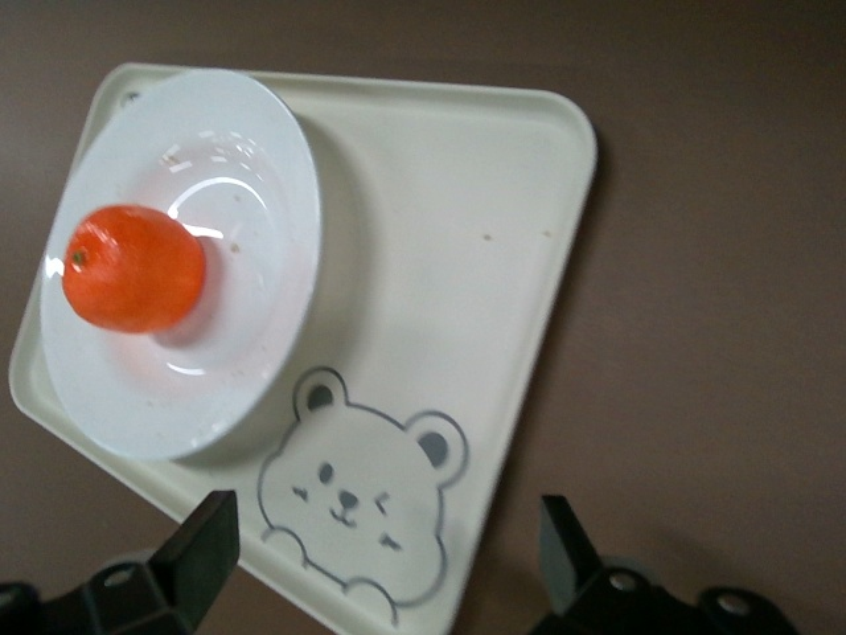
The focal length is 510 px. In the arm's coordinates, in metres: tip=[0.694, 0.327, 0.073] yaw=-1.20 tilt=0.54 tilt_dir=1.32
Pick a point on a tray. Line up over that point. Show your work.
Tray: at (362, 468)
Going straight down, the gripper lands at: (472, 480)
Offset right in the image ~ -0.058 m
Offset up in the image ~ 0.003 m
Image right, in the arm's axes = (cos(yaw), sin(yaw)) = (cos(-1.20), sin(-1.20)) = (0.362, -0.932)
Image up, in the arm's axes = (-sin(yaw), cos(yaw)) = (0.932, 0.362)
Move = offset right * image right + offset up * image up = -0.058 * (0.362, -0.932) + 0.003 * (0.932, 0.362) = (-0.018, 0.055) m
Target = tip + move = (0.694, 0.327) + (-0.018, 0.055) = (0.676, 0.382) m
Distance to move = sqrt((-0.018)**2 + 0.055**2) = 0.058 m
Lined up to begin with (within 0.02 m)? 0.058 >= 0.02, so no
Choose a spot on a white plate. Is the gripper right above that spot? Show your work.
White plate: at (206, 148)
Going straight down, the gripper lands at: (472, 480)
Offset right in the image ~ -0.160 m
Offset up in the image ~ 0.192 m
Image right, in the arm's axes = (cos(yaw), sin(yaw)) = (cos(-1.20), sin(-1.20)) = (0.362, -0.932)
Image up, in the arm's axes = (-sin(yaw), cos(yaw)) = (0.932, 0.362)
Move = offset right * image right + offset up * image up = -0.160 * (0.362, -0.932) + 0.192 * (0.932, 0.362) = (0.121, 0.219) m
Target = tip + move = (0.694, 0.327) + (0.121, 0.219) = (0.815, 0.546) m
Distance to move = sqrt(0.121**2 + 0.219**2) = 0.250 m
Lined up (within 0.02 m)? 0.250 >= 0.02, so no
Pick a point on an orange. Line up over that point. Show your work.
Orange: at (134, 277)
Going straight down, the gripper lands at: (472, 480)
Offset right in the image ~ -0.173 m
Offset up in the image ~ 0.105 m
Image right, in the arm's axes = (cos(yaw), sin(yaw)) = (cos(-1.20), sin(-1.20)) = (0.362, -0.932)
Image up, in the arm's axes = (-sin(yaw), cos(yaw)) = (0.932, 0.362)
Move = offset right * image right + offset up * image up = -0.173 * (0.362, -0.932) + 0.105 * (0.932, 0.362) = (0.035, 0.199) m
Target = tip + move = (0.694, 0.327) + (0.035, 0.199) = (0.729, 0.526) m
Distance to move = sqrt(0.035**2 + 0.199**2) = 0.202 m
Lined up to begin with (within 0.02 m)? 0.202 >= 0.02, so no
